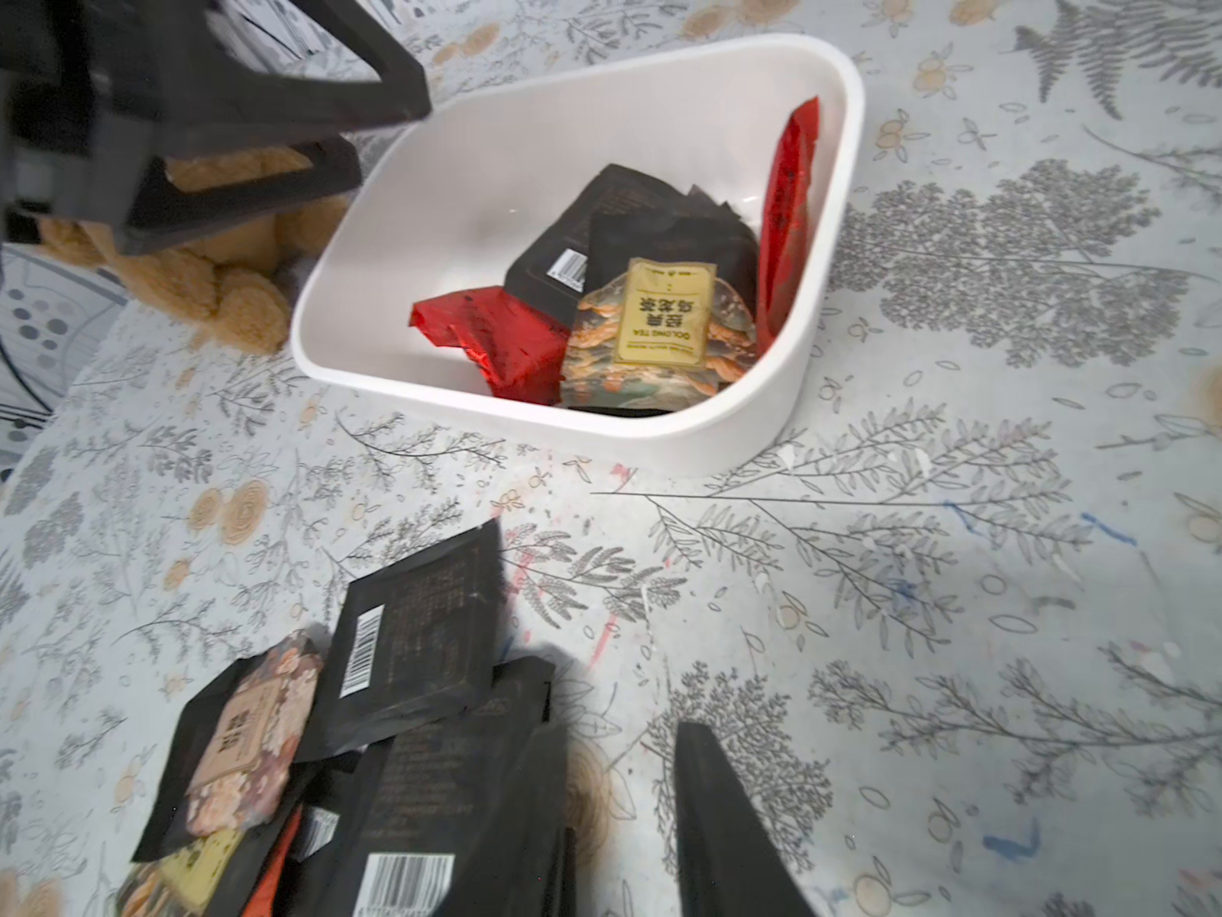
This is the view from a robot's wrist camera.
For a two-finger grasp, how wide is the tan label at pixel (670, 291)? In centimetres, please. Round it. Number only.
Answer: 4
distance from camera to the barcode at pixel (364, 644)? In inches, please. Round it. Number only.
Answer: 9
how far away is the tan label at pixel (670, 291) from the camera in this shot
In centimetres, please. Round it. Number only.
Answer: 22
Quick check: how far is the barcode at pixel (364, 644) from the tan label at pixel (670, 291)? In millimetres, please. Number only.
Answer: 196
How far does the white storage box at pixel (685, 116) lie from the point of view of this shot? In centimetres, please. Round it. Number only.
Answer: 23
